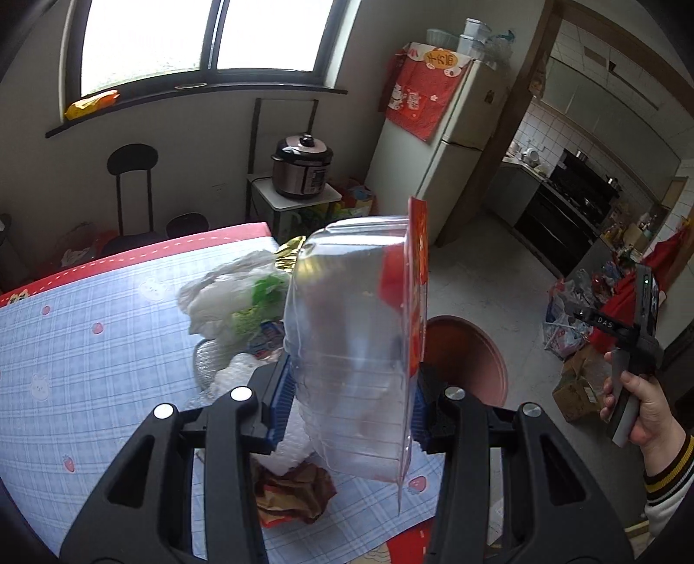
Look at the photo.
range the spot at pixel [467, 144] to the spot at pixel [528, 303] (meters) ... 1.45
closer to camera (the spot at pixel [414, 471] vs the spot at pixel [528, 133]) ... spot at pixel [414, 471]
closer to camera (the spot at pixel [562, 183] vs the spot at pixel [472, 111]) ... spot at pixel [472, 111]
